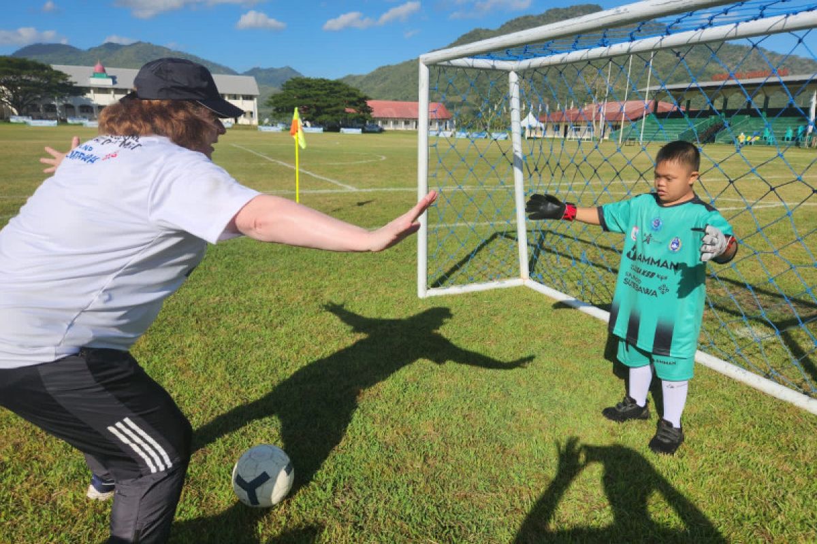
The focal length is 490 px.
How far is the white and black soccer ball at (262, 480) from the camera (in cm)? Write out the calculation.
Opposite edges: (262, 444), (262, 508)
Real size ≈ 29.8 cm
Size in pixels = 508 - 444 = 64 px
Distance from the camera = focal length × real size / size in pixels = 490 × 29.8 / 64 = 228.2 cm
